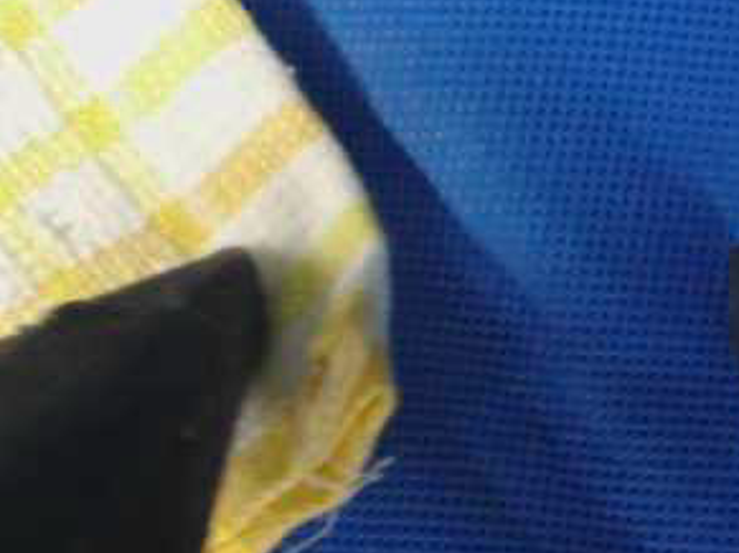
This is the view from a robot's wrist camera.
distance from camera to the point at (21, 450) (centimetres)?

9.9

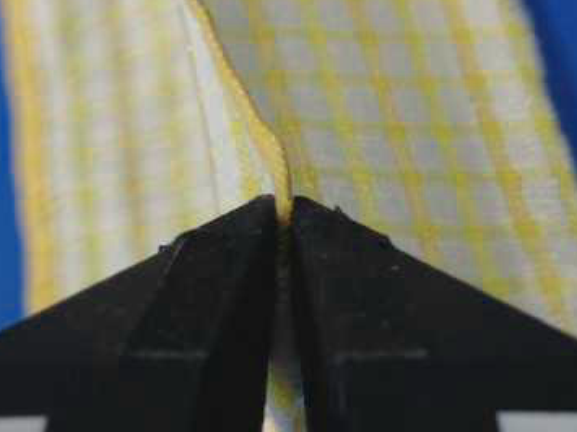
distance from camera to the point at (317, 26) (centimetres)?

26.6

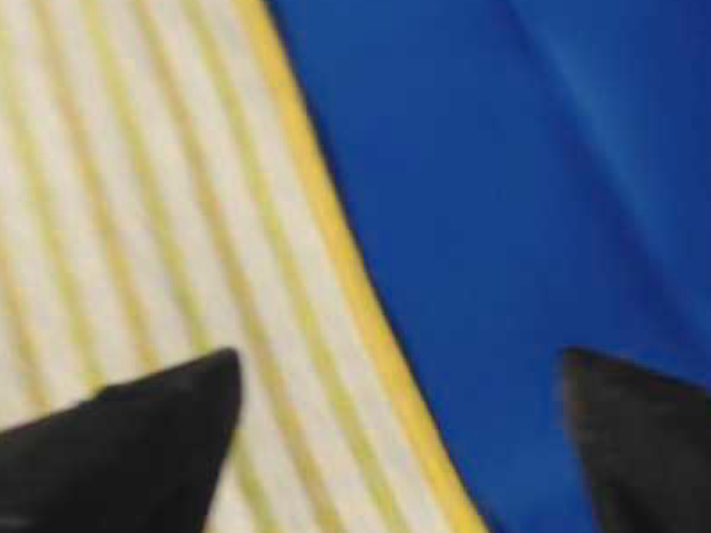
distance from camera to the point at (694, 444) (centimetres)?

10.5

